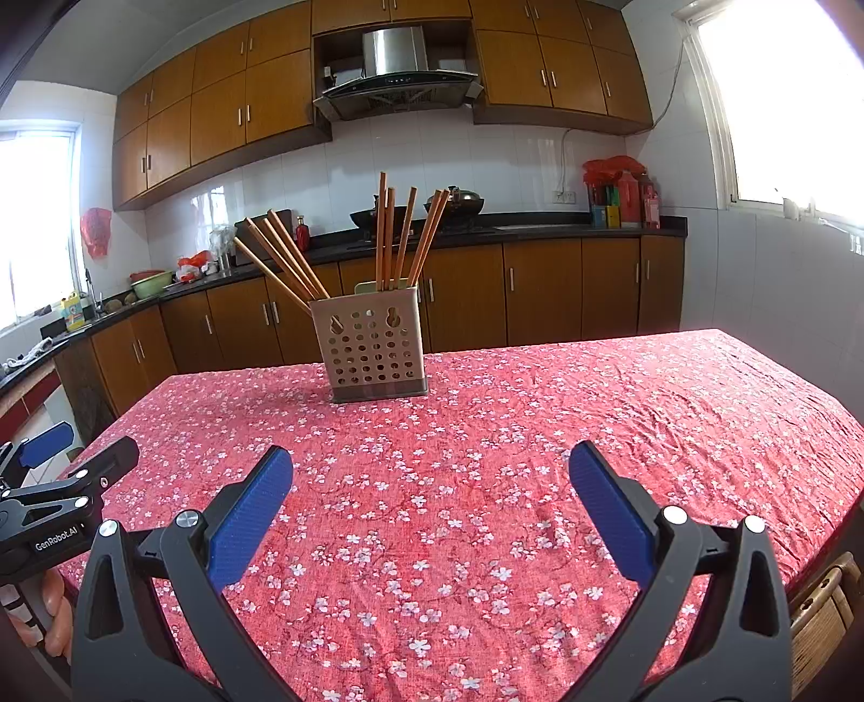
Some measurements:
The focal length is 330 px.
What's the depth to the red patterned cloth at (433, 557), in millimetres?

207

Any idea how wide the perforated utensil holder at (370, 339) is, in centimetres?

12.6

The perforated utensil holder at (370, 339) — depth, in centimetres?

40.2

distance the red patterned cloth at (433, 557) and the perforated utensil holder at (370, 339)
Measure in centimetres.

26.4

